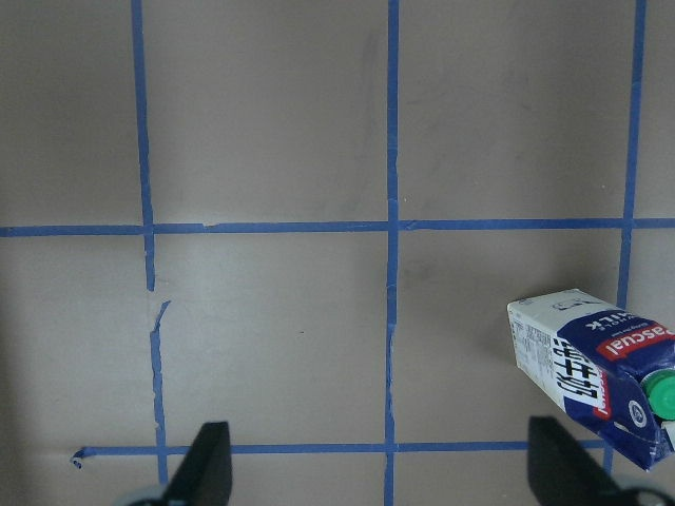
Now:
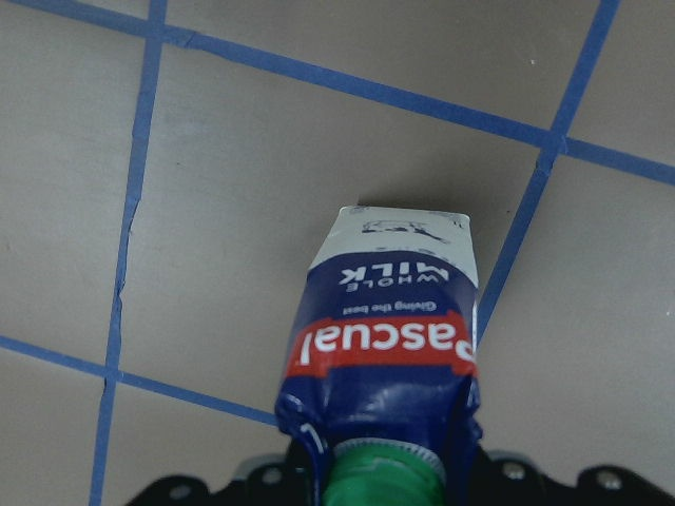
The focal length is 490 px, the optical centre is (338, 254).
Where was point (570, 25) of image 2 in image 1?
[616, 164]
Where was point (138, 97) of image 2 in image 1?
[387, 264]
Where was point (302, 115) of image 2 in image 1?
[484, 248]
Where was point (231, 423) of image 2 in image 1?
[477, 457]
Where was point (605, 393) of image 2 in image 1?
out of view
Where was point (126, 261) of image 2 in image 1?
[391, 366]
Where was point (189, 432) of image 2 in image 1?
[449, 474]
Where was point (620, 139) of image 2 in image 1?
[662, 211]
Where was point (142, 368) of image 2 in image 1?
[411, 436]
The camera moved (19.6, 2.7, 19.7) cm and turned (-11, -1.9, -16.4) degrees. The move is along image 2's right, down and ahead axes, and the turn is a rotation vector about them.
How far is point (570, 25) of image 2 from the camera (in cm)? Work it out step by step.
Same point in image 1: (616, 164)
Lens distortion: small
With the camera's turn undone = (616, 164) rotated by (11, 1.9, 16.4) degrees = (678, 152)
Disparity in y = 152 − 25 = 127 px
Pixels from centre = 152 − 254 = -102 px
Depth = (focal length × move down − pixels from centre × move ahead) ÷ disparity = (490 × 2.7 − (-102) × 19.7) ÷ 127 = (1323 − (-2009.4)) ÷ 127 = 3332.4 ÷ 127 = 26.2 cm
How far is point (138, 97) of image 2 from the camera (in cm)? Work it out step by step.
Same point in image 1: (387, 264)
Lens distortion: small
With the camera's turn undone = (387, 264) rotated by (11, 1.9, 16.4) degrees = (413, 186)
Disparity in x = 413 − 138 = 275 px
Pixels from centre = 413 − 338 = 75 px
Depth = (focal length × move right − pixels from centre × move ahead) ÷ disparity = (490 × 19.6 − 75 × 19.7) ÷ 275 = (9604 − 1477.5) ÷ 275 = 8126.5 ÷ 275 = 29.6 cm
